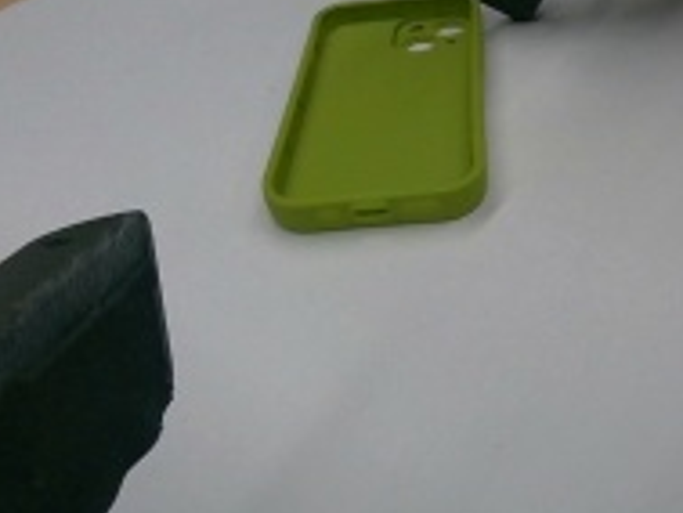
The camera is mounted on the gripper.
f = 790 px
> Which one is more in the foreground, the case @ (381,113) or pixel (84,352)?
Pixel (84,352)
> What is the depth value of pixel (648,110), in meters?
0.284 meters
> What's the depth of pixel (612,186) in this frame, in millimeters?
255 millimeters
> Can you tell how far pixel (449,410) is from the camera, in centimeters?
20.1 centimeters
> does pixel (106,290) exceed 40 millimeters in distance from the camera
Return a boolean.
True
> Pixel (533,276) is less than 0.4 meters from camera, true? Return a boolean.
True
